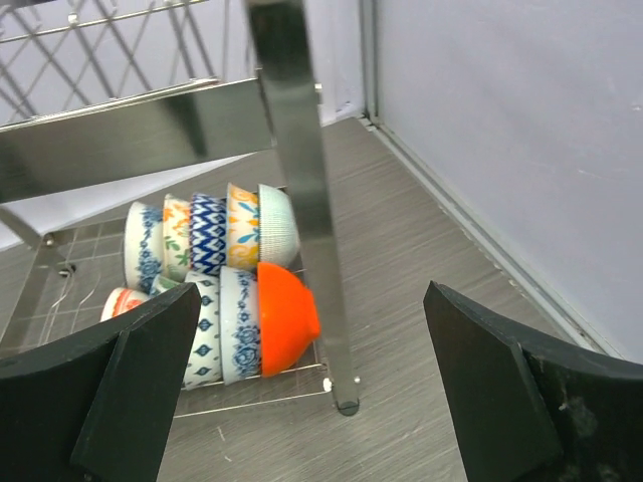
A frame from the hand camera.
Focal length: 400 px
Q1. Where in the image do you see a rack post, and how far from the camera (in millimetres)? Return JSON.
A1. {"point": [301, 201], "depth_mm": 180}

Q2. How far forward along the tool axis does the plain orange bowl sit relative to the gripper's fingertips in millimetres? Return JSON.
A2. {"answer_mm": 96}

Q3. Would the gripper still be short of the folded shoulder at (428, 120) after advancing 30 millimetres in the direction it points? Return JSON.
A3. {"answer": null}

